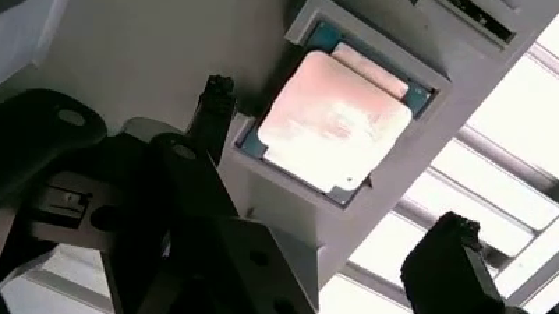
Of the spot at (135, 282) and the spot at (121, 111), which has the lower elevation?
the spot at (121, 111)
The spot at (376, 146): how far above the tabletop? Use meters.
0.020 m
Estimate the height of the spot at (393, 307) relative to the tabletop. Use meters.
0.000 m
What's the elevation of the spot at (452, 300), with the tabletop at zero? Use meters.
0.096 m
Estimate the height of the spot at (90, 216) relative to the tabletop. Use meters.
0.109 m
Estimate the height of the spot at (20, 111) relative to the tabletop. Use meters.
0.102 m
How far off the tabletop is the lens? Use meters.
0.193 m
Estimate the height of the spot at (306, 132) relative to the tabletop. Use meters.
0.019 m
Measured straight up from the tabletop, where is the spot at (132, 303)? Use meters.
0.116 m
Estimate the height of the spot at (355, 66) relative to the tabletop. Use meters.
0.016 m
